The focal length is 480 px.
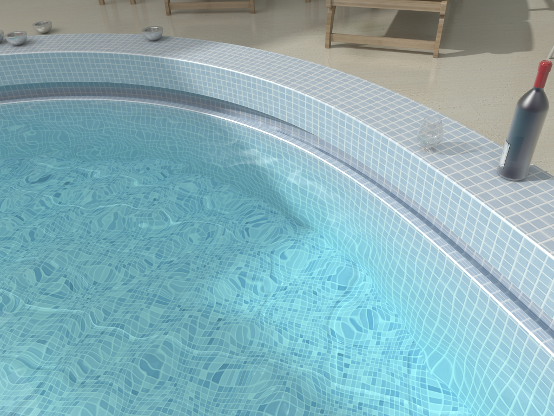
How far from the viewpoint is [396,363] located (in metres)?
1.58

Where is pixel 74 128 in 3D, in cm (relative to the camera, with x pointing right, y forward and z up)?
(-125, 297, 49)

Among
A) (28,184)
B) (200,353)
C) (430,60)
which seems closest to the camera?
(200,353)

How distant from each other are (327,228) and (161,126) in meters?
1.37

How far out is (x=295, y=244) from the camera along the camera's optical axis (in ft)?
6.75

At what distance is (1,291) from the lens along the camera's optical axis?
1906mm

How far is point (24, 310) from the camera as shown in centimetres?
182

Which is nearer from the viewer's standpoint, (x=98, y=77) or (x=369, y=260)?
(x=369, y=260)

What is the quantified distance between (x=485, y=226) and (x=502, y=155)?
0.93ft

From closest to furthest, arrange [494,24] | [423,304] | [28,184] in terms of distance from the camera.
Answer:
1. [423,304]
2. [28,184]
3. [494,24]

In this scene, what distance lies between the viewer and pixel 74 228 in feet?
7.20

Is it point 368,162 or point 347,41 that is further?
point 347,41

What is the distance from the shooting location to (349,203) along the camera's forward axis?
226 cm

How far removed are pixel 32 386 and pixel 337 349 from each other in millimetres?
1013

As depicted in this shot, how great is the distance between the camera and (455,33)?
3.29 metres

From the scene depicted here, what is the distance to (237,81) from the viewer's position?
275 cm

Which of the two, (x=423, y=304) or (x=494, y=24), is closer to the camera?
(x=423, y=304)

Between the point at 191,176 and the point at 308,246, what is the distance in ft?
2.63

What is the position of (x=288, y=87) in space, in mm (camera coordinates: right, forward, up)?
(61, 2517, 632)

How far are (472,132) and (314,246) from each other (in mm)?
842

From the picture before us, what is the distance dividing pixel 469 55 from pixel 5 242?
109 inches

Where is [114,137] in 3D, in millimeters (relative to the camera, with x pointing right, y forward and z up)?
(-969, 2860, 421)

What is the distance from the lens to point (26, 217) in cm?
228
